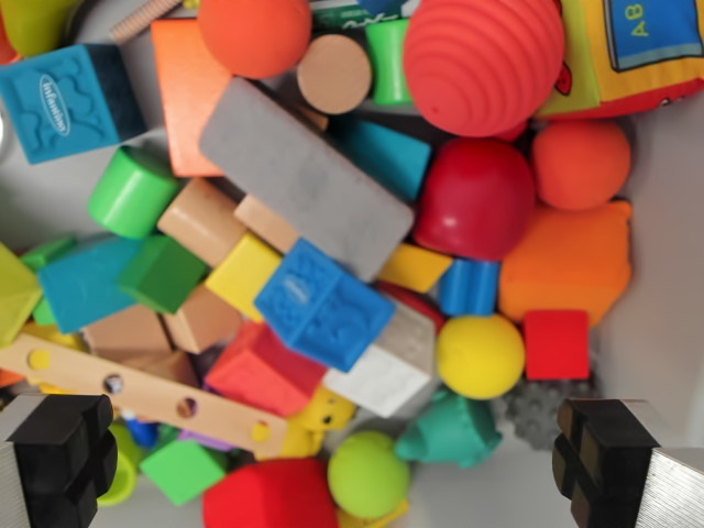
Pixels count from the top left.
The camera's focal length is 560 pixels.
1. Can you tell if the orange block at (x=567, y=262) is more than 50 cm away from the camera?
no
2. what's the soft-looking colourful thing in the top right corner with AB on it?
It looks like a soft fabric toy block or book with letters on it.
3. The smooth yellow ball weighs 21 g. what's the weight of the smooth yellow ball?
21 g
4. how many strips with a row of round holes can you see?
There is one strip with a row of holes.
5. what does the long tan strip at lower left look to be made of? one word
Wood
